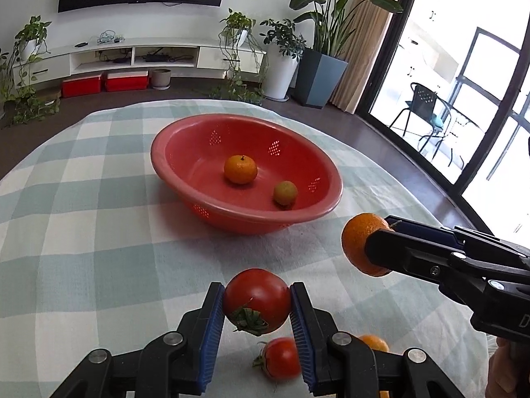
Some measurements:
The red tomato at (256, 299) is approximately 3.0 cm in width.
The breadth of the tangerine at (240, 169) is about 3.8 cm.
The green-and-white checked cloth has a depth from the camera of 17.8 cm.
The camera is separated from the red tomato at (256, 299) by 10.3 cm.
